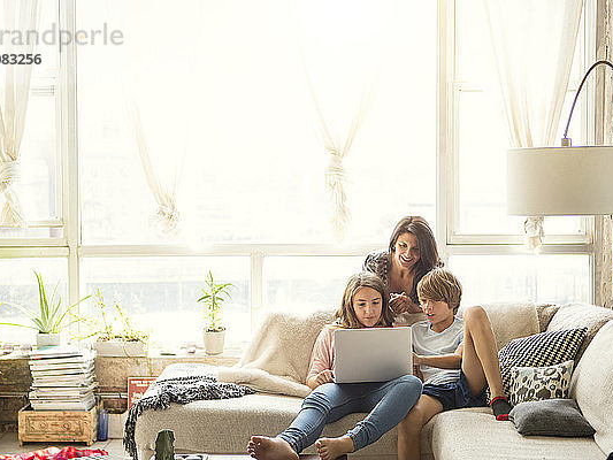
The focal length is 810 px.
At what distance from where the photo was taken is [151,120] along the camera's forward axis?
4822mm

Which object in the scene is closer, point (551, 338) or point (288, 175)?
point (551, 338)

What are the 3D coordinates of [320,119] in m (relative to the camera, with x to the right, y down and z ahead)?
(0.08, -0.66, 4.79)

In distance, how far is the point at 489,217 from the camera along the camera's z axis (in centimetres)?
491

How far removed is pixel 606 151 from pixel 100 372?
304 cm

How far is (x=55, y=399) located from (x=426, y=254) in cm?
218

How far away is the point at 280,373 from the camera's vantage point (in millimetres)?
4077

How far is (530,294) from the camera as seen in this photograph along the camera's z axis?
4.91 meters

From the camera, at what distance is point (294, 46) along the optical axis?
15.9 ft

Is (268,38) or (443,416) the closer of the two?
(443,416)

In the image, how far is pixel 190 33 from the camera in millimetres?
4808

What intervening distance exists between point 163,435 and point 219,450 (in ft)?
3.82

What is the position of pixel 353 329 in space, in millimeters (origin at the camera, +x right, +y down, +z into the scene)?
(209, 441, 3576)

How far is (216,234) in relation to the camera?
4.92 m

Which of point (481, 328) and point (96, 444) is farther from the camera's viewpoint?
point (96, 444)

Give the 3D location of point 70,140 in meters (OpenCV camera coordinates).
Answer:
(-1.42, -0.54, 4.85)

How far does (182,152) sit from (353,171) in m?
1.04

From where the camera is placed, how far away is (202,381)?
3870 mm

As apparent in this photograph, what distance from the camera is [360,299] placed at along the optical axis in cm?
389

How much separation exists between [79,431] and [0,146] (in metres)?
1.74

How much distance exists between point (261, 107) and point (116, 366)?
176 cm
